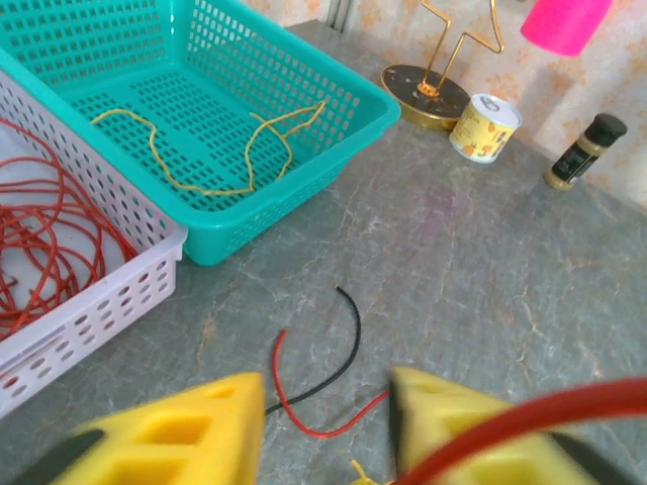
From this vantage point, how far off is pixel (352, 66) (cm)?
65.1 cm

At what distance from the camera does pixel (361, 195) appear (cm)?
45.3 cm

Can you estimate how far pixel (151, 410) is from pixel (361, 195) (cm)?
39.8 cm

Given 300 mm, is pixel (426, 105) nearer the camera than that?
no

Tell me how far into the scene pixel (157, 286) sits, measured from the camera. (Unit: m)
0.289 m

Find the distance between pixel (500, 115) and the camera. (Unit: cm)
52.7 cm

